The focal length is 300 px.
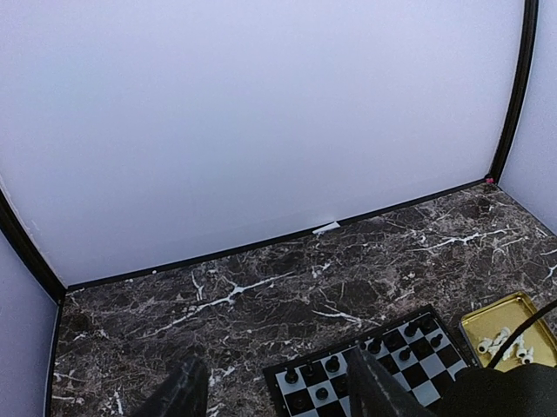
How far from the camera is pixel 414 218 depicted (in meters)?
0.607

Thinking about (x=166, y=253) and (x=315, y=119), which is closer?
(x=315, y=119)

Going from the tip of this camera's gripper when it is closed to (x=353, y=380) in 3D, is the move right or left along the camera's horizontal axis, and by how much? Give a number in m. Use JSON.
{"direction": "right", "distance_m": 0.022}

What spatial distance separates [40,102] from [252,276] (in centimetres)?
45.6

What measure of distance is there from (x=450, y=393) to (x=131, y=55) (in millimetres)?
490

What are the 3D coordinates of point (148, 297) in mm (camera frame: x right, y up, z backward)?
(-220, -158, -491)

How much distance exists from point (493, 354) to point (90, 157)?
2.282ft

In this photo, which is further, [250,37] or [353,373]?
[250,37]

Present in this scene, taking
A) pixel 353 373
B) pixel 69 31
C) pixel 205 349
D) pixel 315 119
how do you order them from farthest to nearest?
pixel 315 119 > pixel 205 349 > pixel 69 31 > pixel 353 373

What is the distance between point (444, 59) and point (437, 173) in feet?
0.938

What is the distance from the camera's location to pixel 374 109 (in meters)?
0.511

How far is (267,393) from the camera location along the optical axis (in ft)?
1.148

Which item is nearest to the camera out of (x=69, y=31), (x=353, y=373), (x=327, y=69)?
(x=353, y=373)

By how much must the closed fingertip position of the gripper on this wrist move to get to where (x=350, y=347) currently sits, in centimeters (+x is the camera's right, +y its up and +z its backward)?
(10.9, -14.0, -28.6)

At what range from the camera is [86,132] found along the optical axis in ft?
1.257

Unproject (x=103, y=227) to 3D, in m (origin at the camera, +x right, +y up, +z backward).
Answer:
(-0.305, -0.032, -0.484)

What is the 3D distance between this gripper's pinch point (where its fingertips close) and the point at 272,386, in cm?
31.0

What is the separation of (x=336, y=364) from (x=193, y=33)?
49.0cm

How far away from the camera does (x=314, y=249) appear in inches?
22.01

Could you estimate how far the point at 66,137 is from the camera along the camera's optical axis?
1.230 feet

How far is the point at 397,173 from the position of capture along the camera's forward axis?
0.619 meters

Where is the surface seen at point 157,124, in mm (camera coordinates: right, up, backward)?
(-171, 128, -415)

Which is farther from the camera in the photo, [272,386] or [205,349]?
[205,349]

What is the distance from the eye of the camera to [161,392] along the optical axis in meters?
0.065

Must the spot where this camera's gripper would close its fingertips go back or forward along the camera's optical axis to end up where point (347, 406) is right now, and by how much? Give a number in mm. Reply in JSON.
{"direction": "forward", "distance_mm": 219}

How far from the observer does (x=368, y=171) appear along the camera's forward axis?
1.936 ft

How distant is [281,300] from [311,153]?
26.1cm
